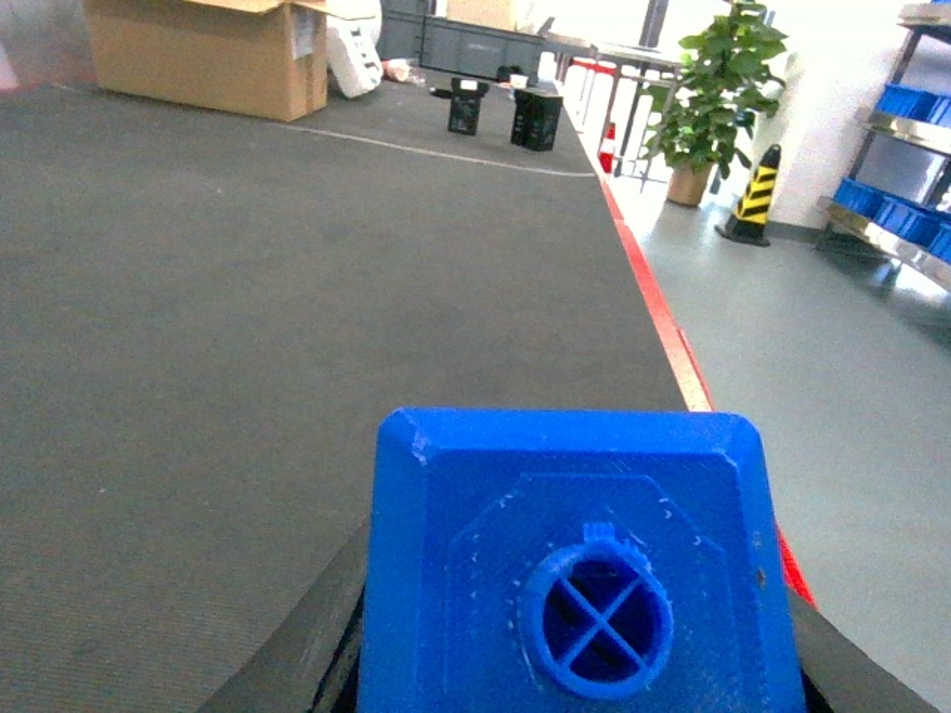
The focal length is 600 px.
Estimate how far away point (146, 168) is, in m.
0.964
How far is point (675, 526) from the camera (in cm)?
6.5
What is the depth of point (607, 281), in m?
0.858
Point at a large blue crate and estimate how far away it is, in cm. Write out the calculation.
Position in the image: (572, 563)
Opposite edges: (369, 560), (779, 560)
Apparent span = 779 − 369 = 410 px
True span ≈ 4.5 cm
Distance = focal length × true span / apparent span = 600 × 4.5 / 410 = 6.6 cm
